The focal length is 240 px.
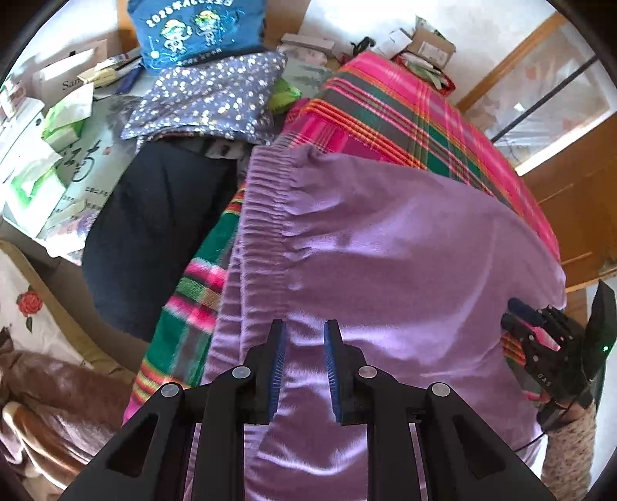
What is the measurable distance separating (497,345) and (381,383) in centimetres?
21.5

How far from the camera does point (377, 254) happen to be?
0.159m

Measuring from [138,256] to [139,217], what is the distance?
4.6 cm

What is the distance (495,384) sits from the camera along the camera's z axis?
17.1 cm

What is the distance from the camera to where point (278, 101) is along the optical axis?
1.034ft

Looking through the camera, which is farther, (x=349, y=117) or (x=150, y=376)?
(x=349, y=117)

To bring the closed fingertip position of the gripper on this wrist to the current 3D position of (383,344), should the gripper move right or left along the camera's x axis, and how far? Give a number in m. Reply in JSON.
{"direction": "right", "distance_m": 0.050}

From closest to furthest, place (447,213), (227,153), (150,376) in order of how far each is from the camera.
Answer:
(150,376)
(447,213)
(227,153)

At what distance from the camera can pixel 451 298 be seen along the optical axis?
0.558 ft

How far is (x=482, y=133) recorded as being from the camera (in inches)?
14.23

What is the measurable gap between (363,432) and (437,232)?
0.170m

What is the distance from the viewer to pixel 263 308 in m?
0.132

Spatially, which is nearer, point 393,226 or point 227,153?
point 393,226

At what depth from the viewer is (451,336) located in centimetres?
16.2

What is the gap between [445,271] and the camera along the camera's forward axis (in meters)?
0.177

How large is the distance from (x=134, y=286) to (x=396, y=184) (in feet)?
0.926

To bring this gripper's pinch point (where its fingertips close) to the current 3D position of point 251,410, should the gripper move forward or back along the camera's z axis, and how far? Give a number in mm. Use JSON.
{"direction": "back", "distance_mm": 66}

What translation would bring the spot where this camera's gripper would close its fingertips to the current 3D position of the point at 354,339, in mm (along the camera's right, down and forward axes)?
(29, 12, 10)

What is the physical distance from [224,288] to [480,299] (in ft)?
0.731

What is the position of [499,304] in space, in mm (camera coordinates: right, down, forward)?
(211, 44, 196)

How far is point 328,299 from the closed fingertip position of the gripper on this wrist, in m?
0.023

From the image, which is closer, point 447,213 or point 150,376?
point 150,376

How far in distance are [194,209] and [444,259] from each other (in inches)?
10.23

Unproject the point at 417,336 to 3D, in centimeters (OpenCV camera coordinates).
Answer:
(7.9, 5.1, 15.2)

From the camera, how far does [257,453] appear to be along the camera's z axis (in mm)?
106

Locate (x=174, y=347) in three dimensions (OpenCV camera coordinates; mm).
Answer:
(-83, 51, 124)

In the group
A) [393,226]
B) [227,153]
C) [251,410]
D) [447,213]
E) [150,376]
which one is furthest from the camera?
[227,153]
